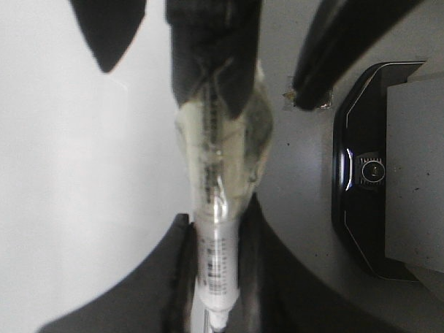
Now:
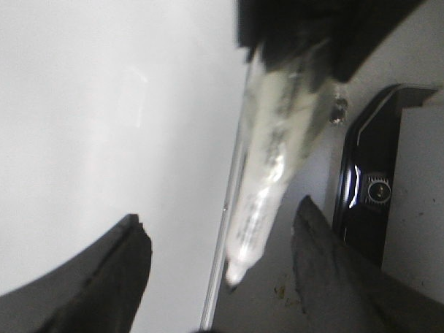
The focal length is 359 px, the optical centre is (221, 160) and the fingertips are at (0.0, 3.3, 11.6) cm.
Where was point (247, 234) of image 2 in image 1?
[213, 279]
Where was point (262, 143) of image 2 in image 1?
[200, 181]
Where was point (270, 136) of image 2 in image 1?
[205, 173]
